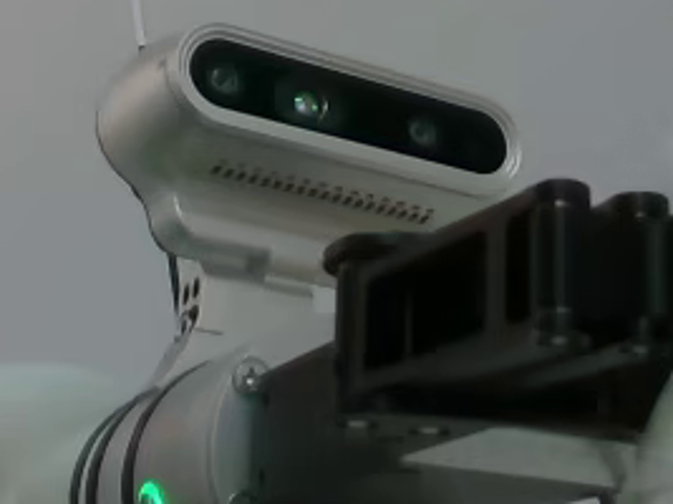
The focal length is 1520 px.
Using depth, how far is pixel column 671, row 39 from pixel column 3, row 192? About 0.34m, straight-line.
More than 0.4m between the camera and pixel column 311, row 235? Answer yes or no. No
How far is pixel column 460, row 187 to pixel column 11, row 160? ~0.47m
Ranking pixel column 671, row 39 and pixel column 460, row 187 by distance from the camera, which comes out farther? Pixel column 671, row 39 is the farther one.
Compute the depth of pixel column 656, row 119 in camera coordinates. The depth is 0.78m.
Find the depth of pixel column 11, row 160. Estimated at 0.74m.
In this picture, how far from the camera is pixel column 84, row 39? Pixel column 84, row 39 sits about 0.74m away.
